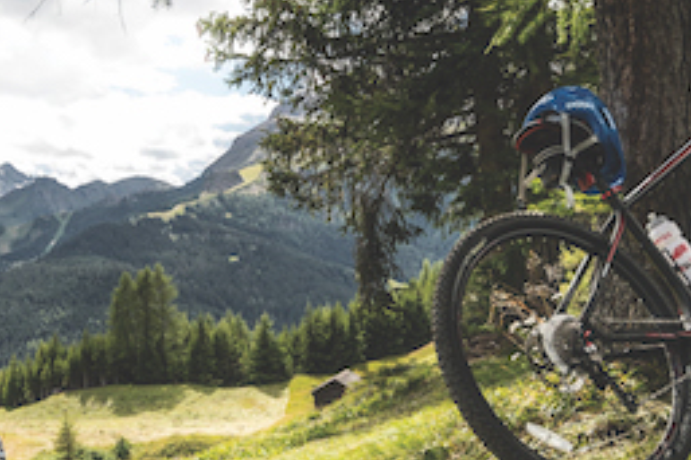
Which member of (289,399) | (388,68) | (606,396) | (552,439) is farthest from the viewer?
(289,399)

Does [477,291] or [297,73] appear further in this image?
[297,73]

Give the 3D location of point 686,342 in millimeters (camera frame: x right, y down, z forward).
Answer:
(1942, 670, 3908)

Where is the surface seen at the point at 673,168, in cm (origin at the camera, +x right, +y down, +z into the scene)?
(199, -36, 423)

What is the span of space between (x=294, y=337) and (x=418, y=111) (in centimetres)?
5654

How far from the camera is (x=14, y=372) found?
222 ft

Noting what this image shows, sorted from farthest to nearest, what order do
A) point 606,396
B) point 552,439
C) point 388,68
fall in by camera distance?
point 388,68, point 606,396, point 552,439

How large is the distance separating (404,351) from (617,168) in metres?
62.5

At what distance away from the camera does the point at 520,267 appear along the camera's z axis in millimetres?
4487

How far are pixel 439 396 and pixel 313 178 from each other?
18.6 feet

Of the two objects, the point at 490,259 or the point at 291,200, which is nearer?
the point at 490,259

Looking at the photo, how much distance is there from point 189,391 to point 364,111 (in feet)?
171

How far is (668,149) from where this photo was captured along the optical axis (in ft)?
14.7

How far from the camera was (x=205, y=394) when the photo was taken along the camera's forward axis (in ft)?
191

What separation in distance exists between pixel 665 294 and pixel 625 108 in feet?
4.35

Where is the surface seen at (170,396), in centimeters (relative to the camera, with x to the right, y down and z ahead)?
(-1650, 1562, 5758)

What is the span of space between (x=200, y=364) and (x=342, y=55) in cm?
5474

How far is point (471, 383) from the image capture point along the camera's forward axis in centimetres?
321

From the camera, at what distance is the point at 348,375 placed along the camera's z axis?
4587cm

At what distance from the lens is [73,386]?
213ft

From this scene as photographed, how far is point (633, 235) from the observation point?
3.99 m

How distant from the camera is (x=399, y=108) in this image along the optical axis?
12.4 metres

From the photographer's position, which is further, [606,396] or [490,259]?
[606,396]
